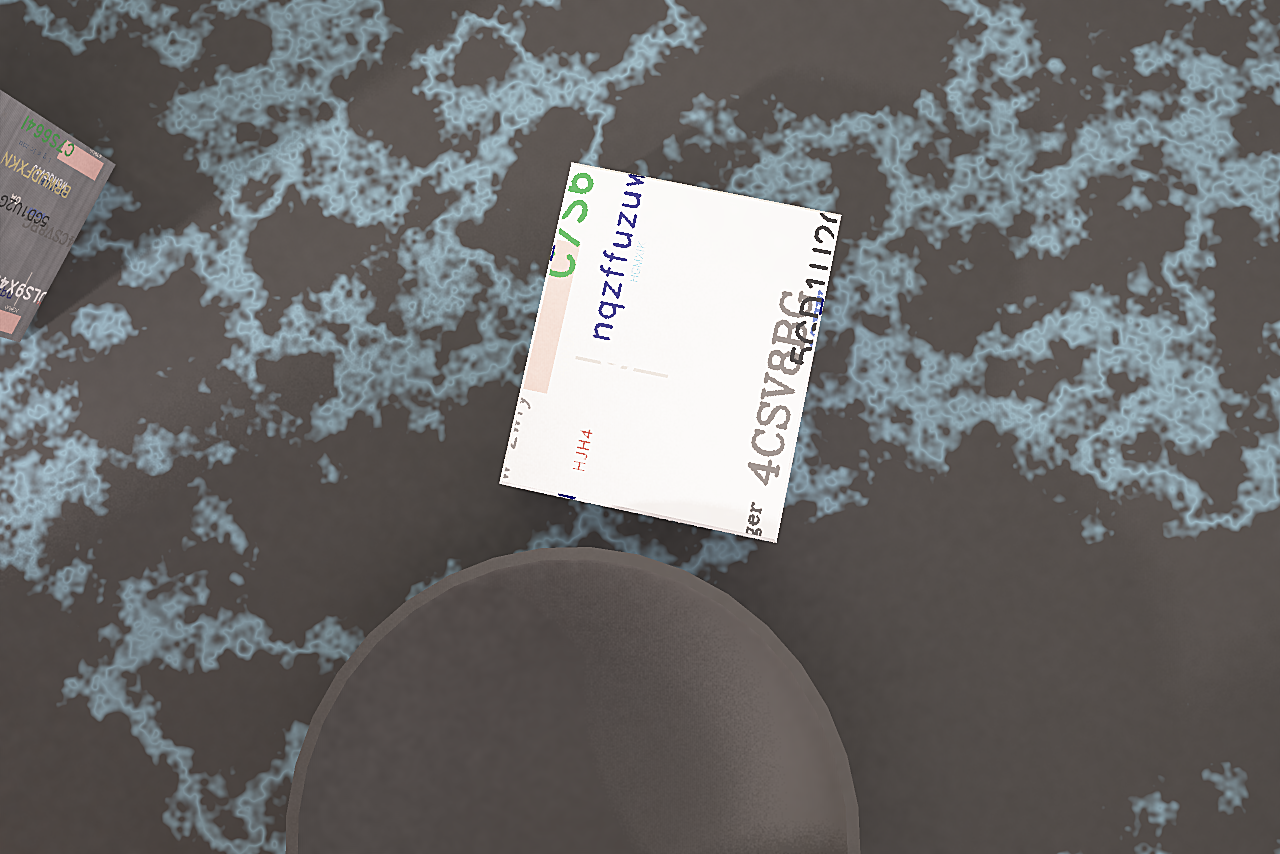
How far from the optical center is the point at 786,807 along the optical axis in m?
0.254

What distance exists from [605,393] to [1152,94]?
184 mm

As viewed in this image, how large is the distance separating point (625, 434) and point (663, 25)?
0.129 m

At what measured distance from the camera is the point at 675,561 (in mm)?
276

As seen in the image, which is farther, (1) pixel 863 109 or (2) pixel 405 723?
(1) pixel 863 109

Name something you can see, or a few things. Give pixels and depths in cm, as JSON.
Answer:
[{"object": "box", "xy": [672, 352], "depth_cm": 25.4}]

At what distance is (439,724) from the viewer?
0.873 feet

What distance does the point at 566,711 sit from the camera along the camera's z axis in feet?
0.881

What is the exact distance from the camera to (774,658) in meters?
0.241

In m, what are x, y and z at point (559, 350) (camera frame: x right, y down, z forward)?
(-0.021, -0.020, 0.255)

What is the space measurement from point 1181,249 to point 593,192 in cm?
17.0

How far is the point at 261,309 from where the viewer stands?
0.287 metres

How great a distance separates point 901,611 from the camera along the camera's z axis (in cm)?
27.2

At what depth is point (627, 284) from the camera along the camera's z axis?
0.256 metres

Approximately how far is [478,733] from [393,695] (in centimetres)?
2.7

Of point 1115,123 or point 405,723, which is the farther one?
point 1115,123

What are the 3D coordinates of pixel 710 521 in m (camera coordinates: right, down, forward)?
(0.018, 0.024, 0.249)
